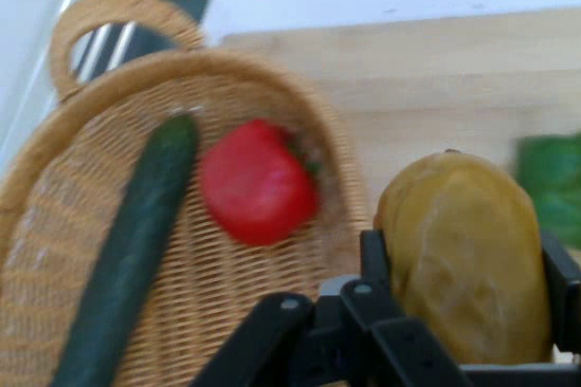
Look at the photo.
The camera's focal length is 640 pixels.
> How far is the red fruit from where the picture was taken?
Approx. 14.5 inches
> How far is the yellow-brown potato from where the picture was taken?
Approx. 6.2 inches
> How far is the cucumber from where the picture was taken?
Approx. 15.8 inches
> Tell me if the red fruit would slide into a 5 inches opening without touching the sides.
Yes
